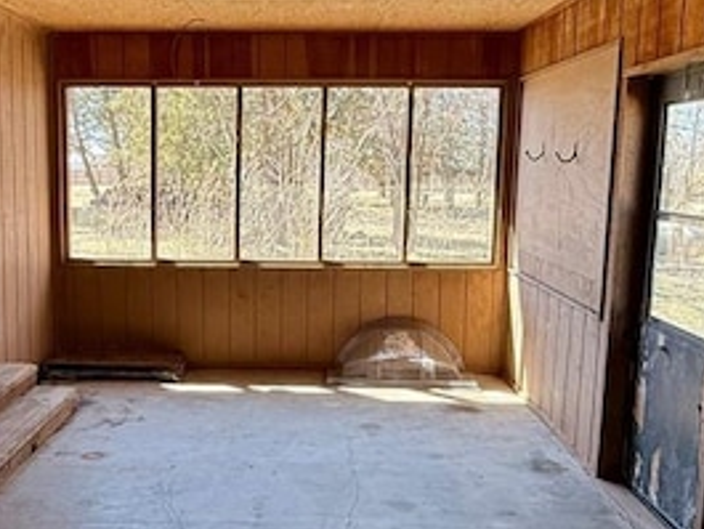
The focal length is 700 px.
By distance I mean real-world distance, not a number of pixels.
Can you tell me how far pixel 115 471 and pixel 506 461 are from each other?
1.95 meters

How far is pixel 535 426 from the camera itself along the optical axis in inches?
165

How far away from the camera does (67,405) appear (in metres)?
3.96

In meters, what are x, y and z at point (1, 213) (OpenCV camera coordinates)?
(-2.16, -0.31, 4.08)

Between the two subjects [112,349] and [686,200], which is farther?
[112,349]

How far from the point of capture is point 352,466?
11.4ft

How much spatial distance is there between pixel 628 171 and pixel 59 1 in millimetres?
3203

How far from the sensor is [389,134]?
5.05m

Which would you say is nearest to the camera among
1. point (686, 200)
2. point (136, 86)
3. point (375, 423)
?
point (686, 200)

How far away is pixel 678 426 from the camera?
2990 millimetres

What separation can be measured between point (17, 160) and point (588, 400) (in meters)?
3.69

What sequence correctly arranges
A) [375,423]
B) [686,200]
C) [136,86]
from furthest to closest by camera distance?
[136,86] → [375,423] → [686,200]

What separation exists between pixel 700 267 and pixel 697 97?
0.70 meters

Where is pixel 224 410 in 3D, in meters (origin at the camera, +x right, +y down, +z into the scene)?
(-0.80, 0.89, 4.22)

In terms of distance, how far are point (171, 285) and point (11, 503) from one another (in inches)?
92.8

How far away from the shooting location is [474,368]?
531cm

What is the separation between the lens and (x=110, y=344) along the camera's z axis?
5.12m

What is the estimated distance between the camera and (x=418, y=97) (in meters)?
5.02

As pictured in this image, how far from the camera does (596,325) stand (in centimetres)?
360

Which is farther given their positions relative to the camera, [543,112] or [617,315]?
[543,112]

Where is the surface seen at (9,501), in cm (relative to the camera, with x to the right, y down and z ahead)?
(-151, 103, 295)

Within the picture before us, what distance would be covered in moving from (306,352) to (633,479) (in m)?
2.49

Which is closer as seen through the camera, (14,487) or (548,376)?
(14,487)
